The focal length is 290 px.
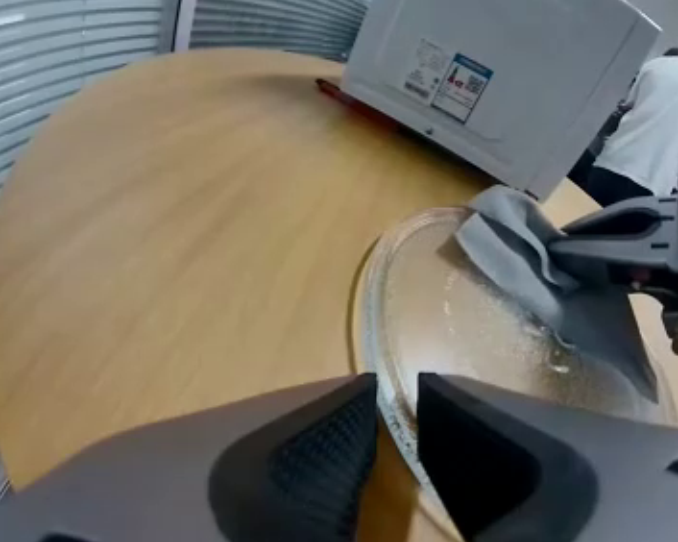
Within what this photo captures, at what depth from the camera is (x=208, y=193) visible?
170 millimetres

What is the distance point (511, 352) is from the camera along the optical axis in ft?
0.464

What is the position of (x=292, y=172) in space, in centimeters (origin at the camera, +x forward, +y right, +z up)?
(21.2, -3.6, 7.4)

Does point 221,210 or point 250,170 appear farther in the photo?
point 250,170

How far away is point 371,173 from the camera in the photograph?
0.807 feet

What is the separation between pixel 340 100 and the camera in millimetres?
369

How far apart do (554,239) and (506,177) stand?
0.389 feet

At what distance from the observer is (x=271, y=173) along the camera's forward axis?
0.202 m

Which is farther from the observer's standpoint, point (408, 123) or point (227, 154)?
point (408, 123)

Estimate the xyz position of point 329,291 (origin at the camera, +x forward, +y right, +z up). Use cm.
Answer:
(14.8, -0.5, -1.0)

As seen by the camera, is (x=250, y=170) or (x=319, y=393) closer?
(x=319, y=393)

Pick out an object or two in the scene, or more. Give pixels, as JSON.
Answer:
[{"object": "person", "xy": [669, 122]}]

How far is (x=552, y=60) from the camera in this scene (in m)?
0.193

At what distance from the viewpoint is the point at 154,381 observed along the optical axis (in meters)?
0.097

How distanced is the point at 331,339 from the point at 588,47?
0.346 m

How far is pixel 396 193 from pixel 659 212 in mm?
217

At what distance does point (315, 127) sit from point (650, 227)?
12.54 inches

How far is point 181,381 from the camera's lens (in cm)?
10.0
